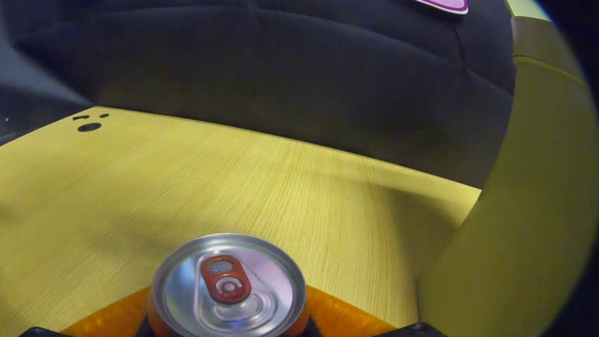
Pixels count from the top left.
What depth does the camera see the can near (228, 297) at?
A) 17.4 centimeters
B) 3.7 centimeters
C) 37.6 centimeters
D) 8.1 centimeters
D
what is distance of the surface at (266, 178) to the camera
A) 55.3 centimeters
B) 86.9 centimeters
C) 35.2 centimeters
C
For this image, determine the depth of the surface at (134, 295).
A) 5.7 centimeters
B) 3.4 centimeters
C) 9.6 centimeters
C
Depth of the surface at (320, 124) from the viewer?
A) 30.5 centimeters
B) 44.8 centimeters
B
